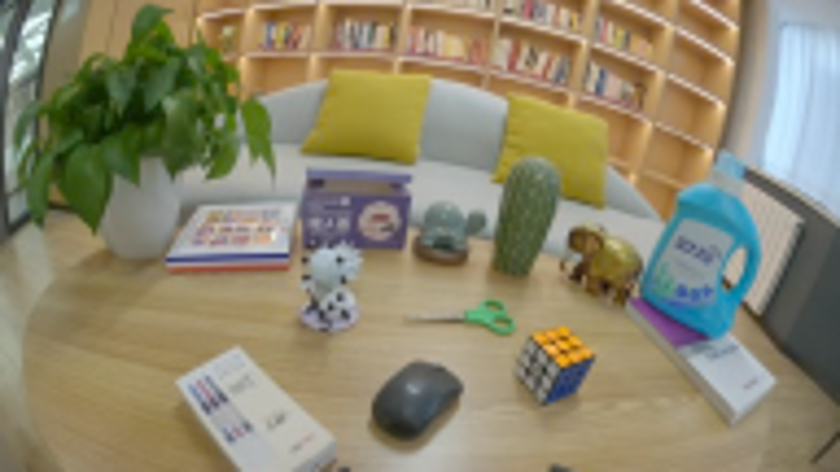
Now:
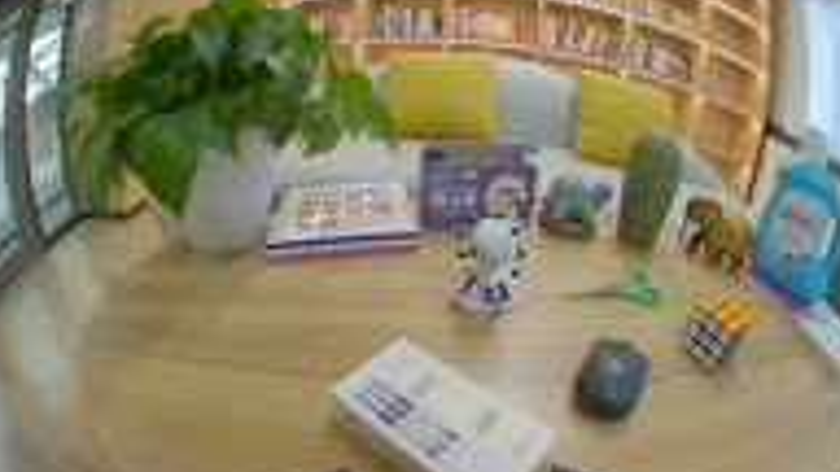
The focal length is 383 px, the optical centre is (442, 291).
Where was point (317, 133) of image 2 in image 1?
[219, 159]
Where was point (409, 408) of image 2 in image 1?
[223, 402]
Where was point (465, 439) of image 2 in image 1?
[256, 431]
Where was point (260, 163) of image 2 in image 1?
[165, 187]
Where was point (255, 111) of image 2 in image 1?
[155, 145]
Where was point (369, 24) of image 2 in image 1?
[327, 36]
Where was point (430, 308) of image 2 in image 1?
[280, 322]
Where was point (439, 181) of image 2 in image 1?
[316, 206]
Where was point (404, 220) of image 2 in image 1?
[280, 242]
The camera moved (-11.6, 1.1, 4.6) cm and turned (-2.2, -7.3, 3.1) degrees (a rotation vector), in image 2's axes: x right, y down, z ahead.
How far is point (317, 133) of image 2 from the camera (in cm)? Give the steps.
In image 1: (219, 159)
Lens distortion: too large to triangulate
Estimated depth ~ 46.4 cm
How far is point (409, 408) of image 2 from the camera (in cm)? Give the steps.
In image 1: (223, 402)
Lens distortion: too large to triangulate
Estimated depth ~ 24.6 cm
